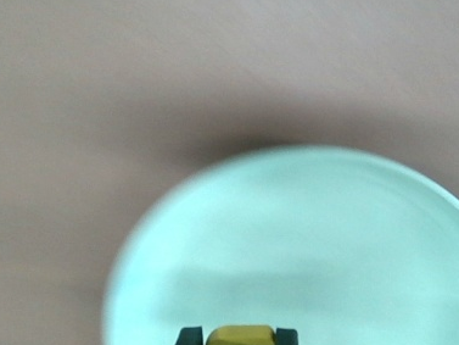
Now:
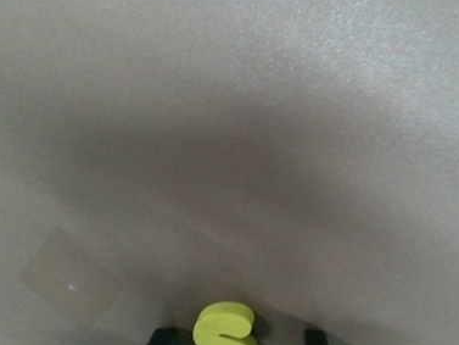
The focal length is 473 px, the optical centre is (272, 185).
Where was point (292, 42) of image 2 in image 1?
out of view
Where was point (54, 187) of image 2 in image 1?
out of view
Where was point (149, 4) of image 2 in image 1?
out of view
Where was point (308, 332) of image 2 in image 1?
on the gripper
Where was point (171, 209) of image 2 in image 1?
out of view
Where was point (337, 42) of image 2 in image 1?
out of view
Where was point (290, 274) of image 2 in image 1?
out of view
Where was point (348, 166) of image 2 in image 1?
out of view
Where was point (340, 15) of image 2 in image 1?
out of view
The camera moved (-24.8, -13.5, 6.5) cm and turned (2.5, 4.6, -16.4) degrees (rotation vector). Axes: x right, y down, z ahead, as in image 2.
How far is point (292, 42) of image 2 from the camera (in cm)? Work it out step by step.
Same point in image 1: out of view, so can't triangulate
Depth by eye ≈ 13.6 cm
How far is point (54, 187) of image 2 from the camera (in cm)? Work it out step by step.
Same point in image 1: out of view, so can't triangulate
Depth by eye ≈ 14.7 cm
